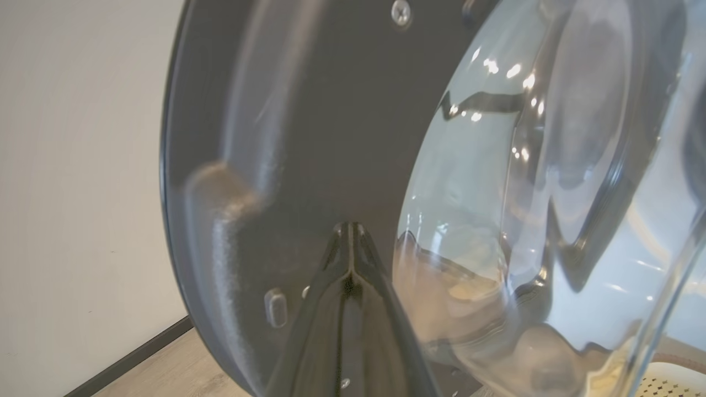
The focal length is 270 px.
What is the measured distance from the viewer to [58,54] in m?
0.339
